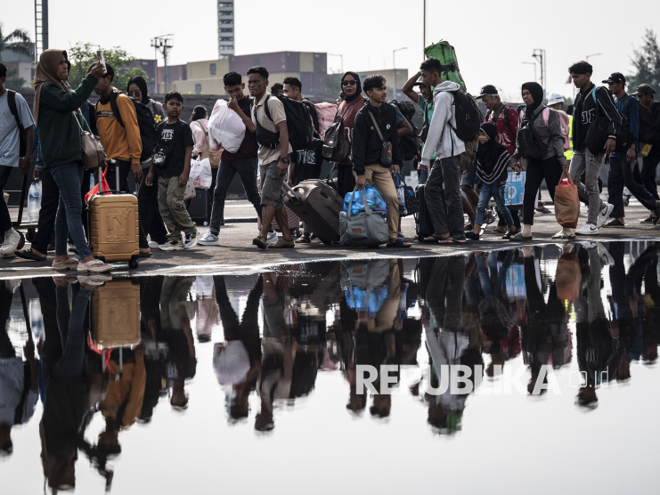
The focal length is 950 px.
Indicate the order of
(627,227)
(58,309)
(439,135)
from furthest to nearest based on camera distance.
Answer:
(627,227) → (439,135) → (58,309)

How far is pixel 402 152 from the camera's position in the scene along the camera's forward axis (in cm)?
1116

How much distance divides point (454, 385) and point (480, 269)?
14.5ft

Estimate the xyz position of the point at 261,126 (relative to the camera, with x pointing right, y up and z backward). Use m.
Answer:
(-0.78, 1.38, -10.87)

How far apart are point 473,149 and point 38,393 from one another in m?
7.98

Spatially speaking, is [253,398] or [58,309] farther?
[58,309]

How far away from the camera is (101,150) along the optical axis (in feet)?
28.6

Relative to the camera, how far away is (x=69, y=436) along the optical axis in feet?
11.6

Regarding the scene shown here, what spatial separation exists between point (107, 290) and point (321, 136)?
558cm

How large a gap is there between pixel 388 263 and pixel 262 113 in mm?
2756

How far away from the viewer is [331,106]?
505 inches

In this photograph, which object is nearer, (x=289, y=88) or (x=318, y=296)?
(x=318, y=296)

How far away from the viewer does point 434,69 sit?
1126cm

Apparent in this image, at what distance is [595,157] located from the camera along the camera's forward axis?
11794mm

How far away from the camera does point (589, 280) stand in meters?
7.53

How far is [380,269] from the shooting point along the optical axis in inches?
339

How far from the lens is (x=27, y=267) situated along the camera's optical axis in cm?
936

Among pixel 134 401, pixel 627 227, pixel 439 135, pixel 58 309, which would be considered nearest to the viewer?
pixel 134 401

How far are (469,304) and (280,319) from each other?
1346mm

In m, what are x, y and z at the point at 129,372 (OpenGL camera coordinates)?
(-0.95, -0.60, -4.54)

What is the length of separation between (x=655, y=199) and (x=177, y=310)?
943cm

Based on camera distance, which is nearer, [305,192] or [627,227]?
[305,192]

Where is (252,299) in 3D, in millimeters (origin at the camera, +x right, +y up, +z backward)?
(-558, -375, -6864)
